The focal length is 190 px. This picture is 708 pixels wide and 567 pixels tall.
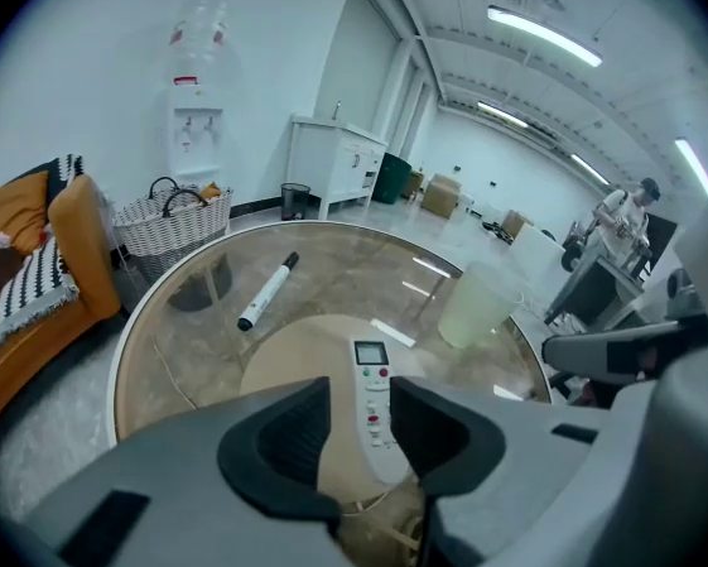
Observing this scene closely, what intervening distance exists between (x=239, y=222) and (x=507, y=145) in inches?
253.40

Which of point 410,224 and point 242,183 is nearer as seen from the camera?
point 242,183

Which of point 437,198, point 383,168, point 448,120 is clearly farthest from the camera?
point 448,120

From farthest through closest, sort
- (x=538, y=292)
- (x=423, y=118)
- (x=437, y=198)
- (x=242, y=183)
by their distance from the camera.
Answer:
(x=423, y=118) > (x=437, y=198) > (x=538, y=292) > (x=242, y=183)

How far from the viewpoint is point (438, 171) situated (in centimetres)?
487.0

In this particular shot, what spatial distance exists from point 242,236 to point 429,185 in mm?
3521

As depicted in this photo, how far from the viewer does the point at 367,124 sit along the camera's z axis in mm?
2388

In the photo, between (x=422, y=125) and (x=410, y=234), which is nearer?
(x=410, y=234)

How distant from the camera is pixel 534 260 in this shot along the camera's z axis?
202.9 centimetres

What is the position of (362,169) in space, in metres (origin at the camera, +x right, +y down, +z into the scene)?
(0.082, -1.136, 1.745)

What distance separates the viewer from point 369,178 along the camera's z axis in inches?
77.94

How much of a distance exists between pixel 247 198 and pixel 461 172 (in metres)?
5.692

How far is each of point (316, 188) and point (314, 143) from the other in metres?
0.365

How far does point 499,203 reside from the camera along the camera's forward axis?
14.711 ft

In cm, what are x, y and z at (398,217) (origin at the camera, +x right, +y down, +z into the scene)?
(55.1, -83.1, 229.5)

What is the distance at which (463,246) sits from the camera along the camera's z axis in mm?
2099

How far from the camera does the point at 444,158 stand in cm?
463.4

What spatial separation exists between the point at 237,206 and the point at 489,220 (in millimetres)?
6044

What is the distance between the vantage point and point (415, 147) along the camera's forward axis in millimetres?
4054

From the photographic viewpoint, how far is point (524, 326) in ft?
3.599

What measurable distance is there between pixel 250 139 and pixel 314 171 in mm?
545

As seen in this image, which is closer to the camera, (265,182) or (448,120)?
(265,182)

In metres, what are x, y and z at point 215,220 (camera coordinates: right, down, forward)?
(-0.500, -0.230, 0.589)
